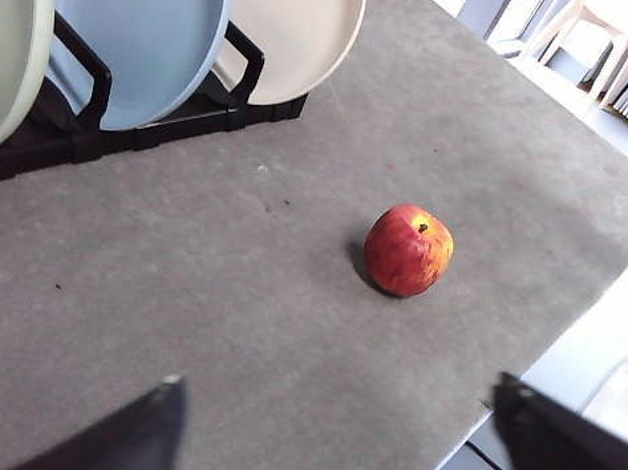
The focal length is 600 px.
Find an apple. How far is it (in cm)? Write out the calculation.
Position in the image: (406, 244)
Opposite edges: (380, 286), (432, 216)
Apparent span = √((432 - 380)² + (286 - 216)²) = 87 px
Real span ≈ 7.4 cm
Distance = focal length × real span / apparent span = 600 × 7.4 / 87 = 51.0 cm
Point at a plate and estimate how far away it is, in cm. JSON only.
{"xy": [150, 12], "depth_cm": 49.5}
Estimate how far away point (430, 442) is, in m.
0.442
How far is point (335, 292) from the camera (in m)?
0.501
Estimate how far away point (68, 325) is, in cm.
39.1
